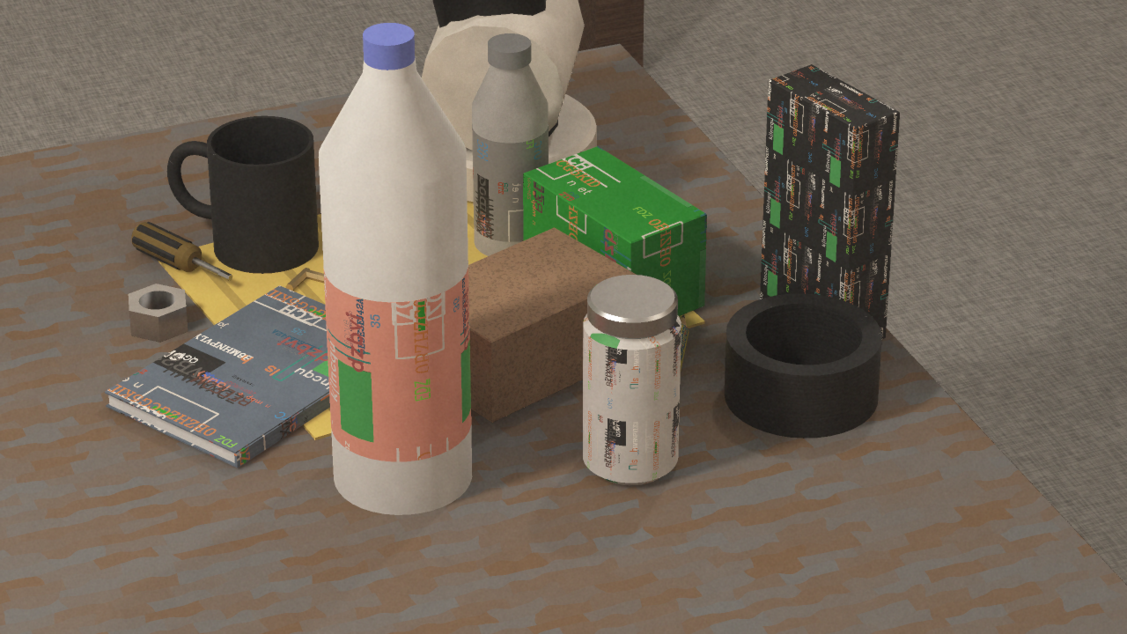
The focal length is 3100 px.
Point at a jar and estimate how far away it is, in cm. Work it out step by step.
Location: (631, 379)
Edges: (632, 275), (632, 484)
Size in pixels = 484 − 275 = 209 px
Real size ≈ 13.3 cm
Depth = focal length × real size / size in pixels = 3100 × 13.3 / 209 = 197.3 cm
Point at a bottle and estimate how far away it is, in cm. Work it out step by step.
Location: (396, 288)
Edges: (324, 270), (468, 267)
Size in pixels = √((468 − 324)² + (270 − 267)²) = 144 px
Real size ≈ 8.6 cm
Depth = focal length × real size / size in pixels = 3100 × 8.6 / 144 = 185.1 cm
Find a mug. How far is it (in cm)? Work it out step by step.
Location: (256, 193)
Edges: (238, 119), (246, 271)
Size in pixels = √((246 − 238)² + (271 − 119)²) = 152 px
Real size ≈ 10.9 cm
Depth = focal length × real size / size in pixels = 3100 × 10.9 / 152 = 222.3 cm
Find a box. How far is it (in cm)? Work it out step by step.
Location: (621, 219)
Edges: (523, 174), (705, 264)
Size in pixels = √((705 − 523)² + (264 − 174)²) = 203 px
Real size ≈ 14.3 cm
Depth = focal length × real size / size in pixels = 3100 × 14.3 / 203 = 218.4 cm
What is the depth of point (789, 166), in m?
2.069
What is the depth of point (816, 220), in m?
2.064
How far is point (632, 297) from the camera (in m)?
1.915
